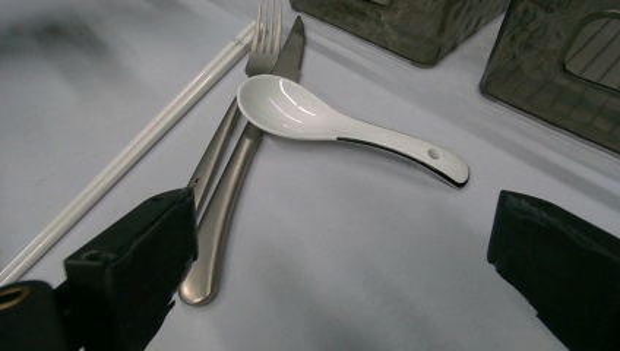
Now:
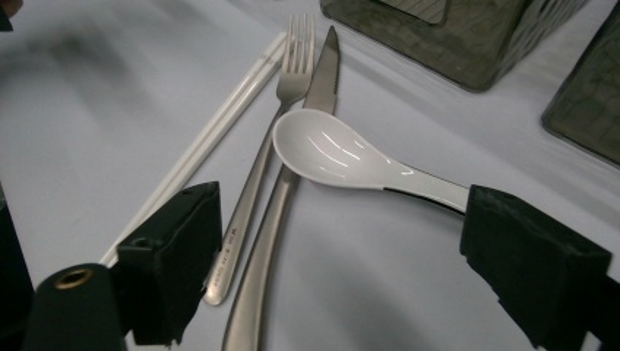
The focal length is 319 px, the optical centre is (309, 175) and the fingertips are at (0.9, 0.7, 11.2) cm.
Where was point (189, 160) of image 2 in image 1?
[157, 125]
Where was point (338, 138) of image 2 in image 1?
[297, 99]
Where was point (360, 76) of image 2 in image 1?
[323, 56]
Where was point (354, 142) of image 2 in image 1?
[312, 103]
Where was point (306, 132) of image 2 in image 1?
[268, 94]
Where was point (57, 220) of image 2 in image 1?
[20, 180]
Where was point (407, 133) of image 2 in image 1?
[362, 99]
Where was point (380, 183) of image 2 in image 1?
[334, 134]
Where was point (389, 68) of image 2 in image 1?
[349, 50]
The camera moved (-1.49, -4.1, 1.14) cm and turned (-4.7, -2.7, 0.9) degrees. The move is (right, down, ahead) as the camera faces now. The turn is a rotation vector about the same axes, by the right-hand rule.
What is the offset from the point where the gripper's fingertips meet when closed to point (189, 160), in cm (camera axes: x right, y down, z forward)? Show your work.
Same point in image 1: (157, 125)
Lens distortion: small
With the camera's turn undone = (157, 125) rotated by (4.7, 2.7, -0.9) degrees = (172, 101)
Shift in y = 101 - 160 = -59 px
Pixels from centre = 101 - 175 = -74 px
Depth = (focal length * move down - pixels from centre * move ahead) / shift = (319 * (-4.1) - (-74) * 1.14) / (-59) = (-1307.9 - (-84.36)) / (-59) = -1223.54 / (-59) = 20.7 cm
Right of the camera = (x - centre x) * depth / focal length = (189 - 309) * 20.7 / 319 = -7.8 cm
Down from the camera = (y - centre y) * depth / focal length = (160 - 175) * 20.7 / 319 = -1.0 cm
Offset = (right, down, depth) - fingertips = (-7.8, -1.0, 20.7) - (0.9, 0.7, 11.2) = (-8.7, -1.7, 9.5) cm
Would closing now pinch that exact spot? no
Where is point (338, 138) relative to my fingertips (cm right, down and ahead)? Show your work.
Same point in image 1: (297, 99)
Lens distortion: small
With the camera's turn undone = (297, 99) rotated by (4.7, 2.7, -0.9) degrees = (311, 71)
Shift in y = 71 - 138 = -67 px
Pixels from centre = 71 - 175 = -104 px
Depth = (focal length * move down - pixels from centre * move ahead) / shift = (319 * (-4.1) - (-104) * 1.14) / (-67) = (-1307.9 - (-118.56)) / (-67) = -1189.34 / (-67) = 17.8 cm
Right of the camera = (x - centre x) * depth / focal length = (338 - 309) * 17.8 / 319 = 1.6 cm
Down from the camera = (y - centre y) * depth / focal length = (138 - 175) * 17.8 / 319 = -2.1 cm
Offset = (right, down, depth) - fingertips = (1.6, -2.1, 17.8) - (0.9, 0.7, 11.2) = (0.7, -2.8, 6.6) cm
Would closing now pinch that exact spot? no
